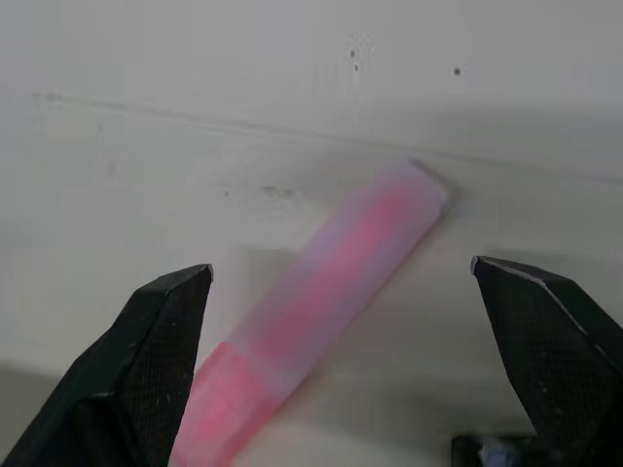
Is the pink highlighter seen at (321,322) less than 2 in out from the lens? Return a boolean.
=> False
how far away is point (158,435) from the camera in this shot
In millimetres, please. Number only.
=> 67
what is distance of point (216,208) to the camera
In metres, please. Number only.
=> 0.147
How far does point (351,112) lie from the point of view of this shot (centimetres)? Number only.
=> 14.3
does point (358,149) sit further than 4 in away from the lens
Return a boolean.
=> True
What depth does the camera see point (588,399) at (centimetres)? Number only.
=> 6.1
